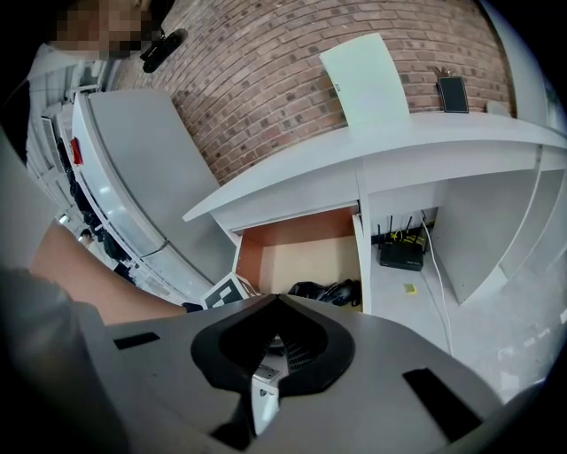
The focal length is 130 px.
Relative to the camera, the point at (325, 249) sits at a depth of 13.1 inches.
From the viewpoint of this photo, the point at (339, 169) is 6.8 inches away.
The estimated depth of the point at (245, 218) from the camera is 11.3 inches.
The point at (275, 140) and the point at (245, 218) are 22.5 inches apart.
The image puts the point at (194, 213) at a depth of 9.6 inches.
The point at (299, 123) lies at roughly 21.7 inches from the camera.
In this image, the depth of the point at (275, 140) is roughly 24.8 inches.
